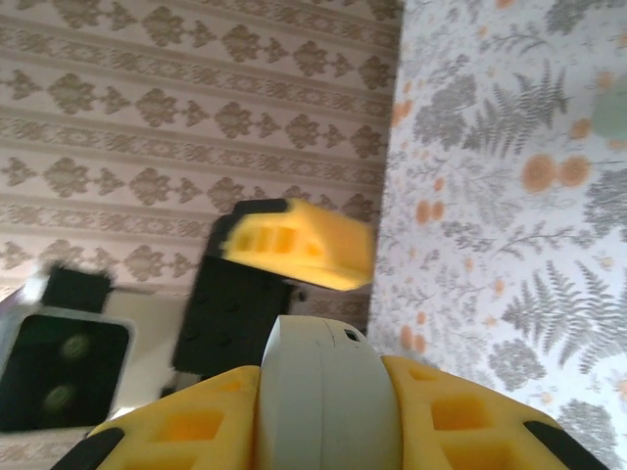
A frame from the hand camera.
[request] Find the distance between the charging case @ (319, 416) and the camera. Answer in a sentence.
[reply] The charging case @ (319, 416) has a depth from the camera of 7cm.
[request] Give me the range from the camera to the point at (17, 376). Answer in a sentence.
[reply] The z-distance from the camera to the point at (17, 376) is 13cm.
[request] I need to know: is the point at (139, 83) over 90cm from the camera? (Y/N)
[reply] N
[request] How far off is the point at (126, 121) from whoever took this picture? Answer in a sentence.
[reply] The point at (126, 121) has a depth from the camera of 67cm.
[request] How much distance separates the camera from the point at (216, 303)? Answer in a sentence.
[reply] The point at (216, 303) sits 18cm from the camera.
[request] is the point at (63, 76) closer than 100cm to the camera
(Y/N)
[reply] Y
